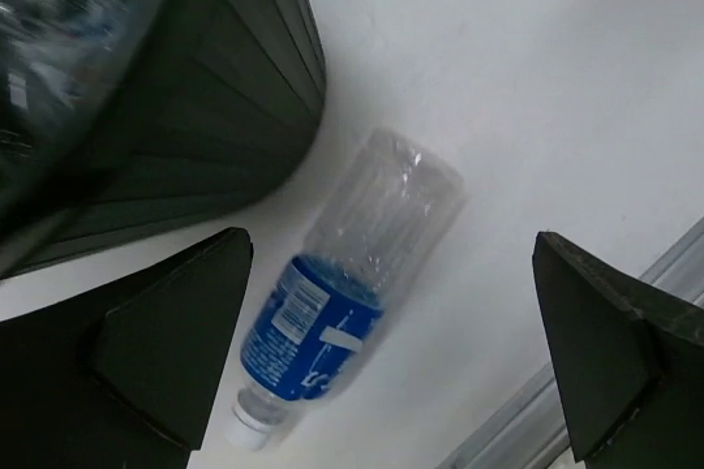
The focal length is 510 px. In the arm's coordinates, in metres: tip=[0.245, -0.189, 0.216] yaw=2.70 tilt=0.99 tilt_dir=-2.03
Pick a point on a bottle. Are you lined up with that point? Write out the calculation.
Bottle: pixel (398, 199)
Spot straight below the gripper: (392, 239)
Gap right in the image ~ 0.004 m
Gap up in the image ~ 0.027 m
Image right, in the arm's axes = (cos(yaw), sin(yaw)) = (cos(2.70), sin(2.70)) = (-0.904, 0.427)
Image up, in the arm's axes = (-sin(yaw), cos(yaw)) = (-0.427, -0.904)
Move = gap right * image right + gap up * image up = 0.004 * (-0.904, 0.427) + 0.027 * (-0.427, -0.904) = (-0.015, -0.023) m
Target = tip + move = (0.245, -0.189) + (-0.015, -0.023) = (0.230, -0.212) m
Length of the move = sqrt((-0.015)**2 + (-0.023)**2) = 0.027 m
Lined up (within 0.02 m)? 0.027 >= 0.02, so no
